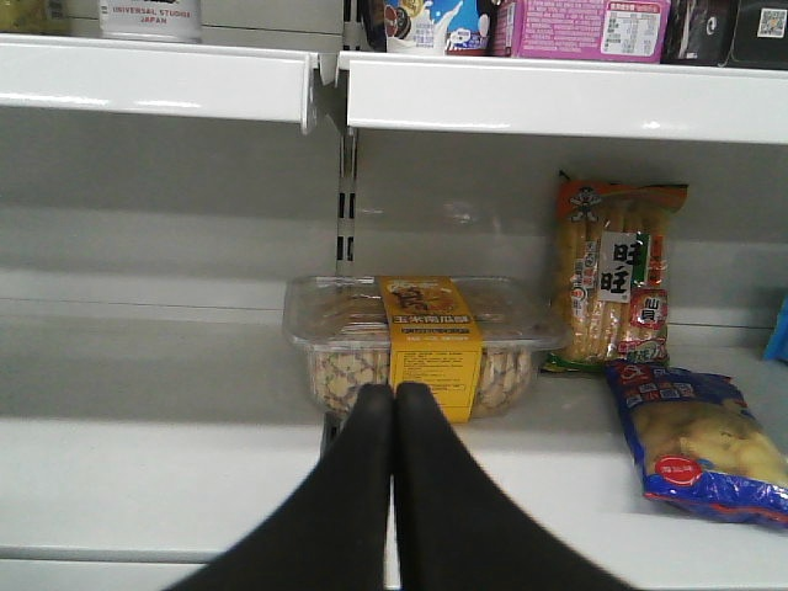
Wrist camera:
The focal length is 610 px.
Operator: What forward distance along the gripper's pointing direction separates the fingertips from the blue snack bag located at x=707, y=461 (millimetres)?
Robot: 253 millimetres.
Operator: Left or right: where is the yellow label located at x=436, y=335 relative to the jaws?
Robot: Right.
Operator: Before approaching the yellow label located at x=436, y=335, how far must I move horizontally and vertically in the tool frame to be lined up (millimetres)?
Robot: Right 35 millimetres, down 144 millimetres.
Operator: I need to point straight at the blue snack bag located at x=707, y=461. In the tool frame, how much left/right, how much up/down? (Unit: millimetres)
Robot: Right 221 millimetres, down 206 millimetres.
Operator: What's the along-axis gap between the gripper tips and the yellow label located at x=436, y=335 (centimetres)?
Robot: 32.7 centimetres.
